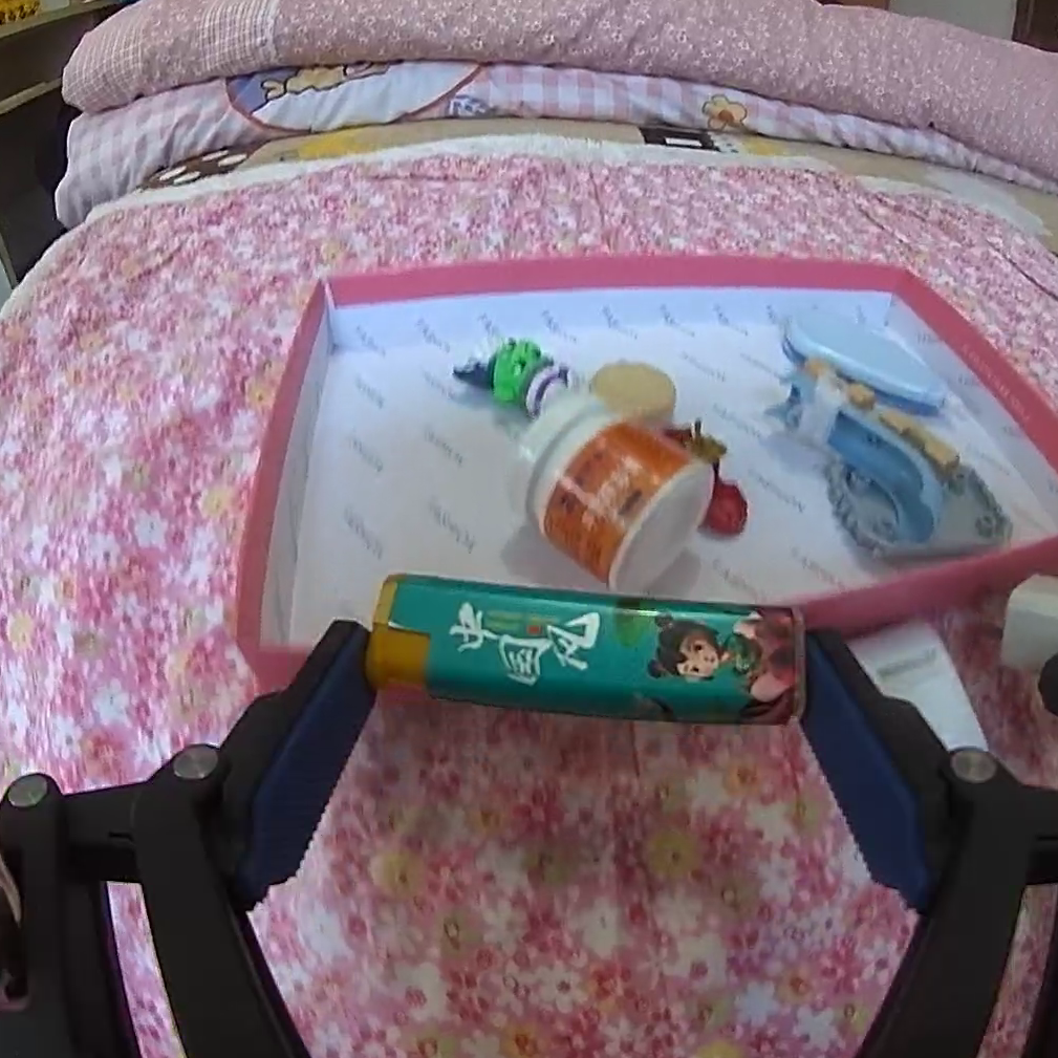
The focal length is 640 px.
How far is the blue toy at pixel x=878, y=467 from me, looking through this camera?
In this image, the depth of the blue toy at pixel x=878, y=467 is roughly 20.1 cm.
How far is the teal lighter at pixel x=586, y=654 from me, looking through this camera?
In this image, the depth of the teal lighter at pixel x=586, y=654 is roughly 10.5 cm.
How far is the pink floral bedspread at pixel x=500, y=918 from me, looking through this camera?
In this image, the depth of the pink floral bedspread at pixel x=500, y=918 is roughly 12.1 cm.
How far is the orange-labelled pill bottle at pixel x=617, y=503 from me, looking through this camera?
In this image, the depth of the orange-labelled pill bottle at pixel x=617, y=503 is roughly 15.0 cm.
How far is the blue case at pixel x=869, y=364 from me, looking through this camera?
In this image, the depth of the blue case at pixel x=869, y=364 is roughly 24.5 cm.
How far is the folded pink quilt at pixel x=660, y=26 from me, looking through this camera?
In this image, the depth of the folded pink quilt at pixel x=660, y=26 is roughly 54.7 cm.
